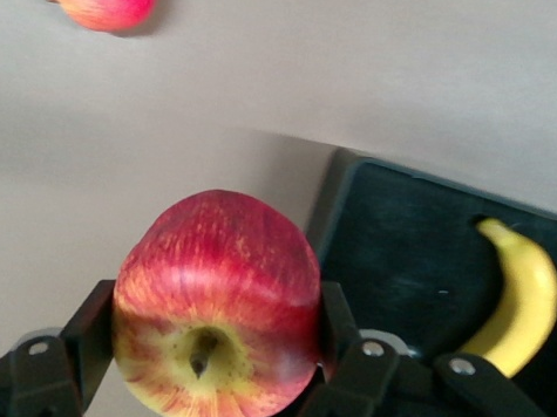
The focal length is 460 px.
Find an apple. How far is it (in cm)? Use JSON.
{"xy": [216, 303], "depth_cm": 12.6}
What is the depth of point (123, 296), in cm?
13.4
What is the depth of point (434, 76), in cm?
41.4
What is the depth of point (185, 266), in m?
0.129
